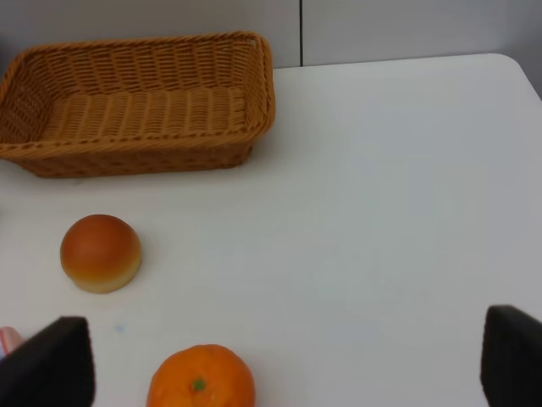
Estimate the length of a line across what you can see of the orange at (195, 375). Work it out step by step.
Real span: about 6.5 cm
Opposite edges: (153, 375), (251, 375)
Span in the image = 251 - 153 = 98 px
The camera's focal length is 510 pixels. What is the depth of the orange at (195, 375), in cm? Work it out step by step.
Depth = focal length * real span / span in the image = 510 * 6.5 / 98 = 33.8 cm
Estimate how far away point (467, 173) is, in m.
0.52
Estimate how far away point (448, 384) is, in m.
0.38
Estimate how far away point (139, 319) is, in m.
0.44
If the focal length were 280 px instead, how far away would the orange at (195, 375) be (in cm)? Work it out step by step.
Depth = focal length * real span / span in the image = 280 * 6.5 / 98 = 18.6 cm
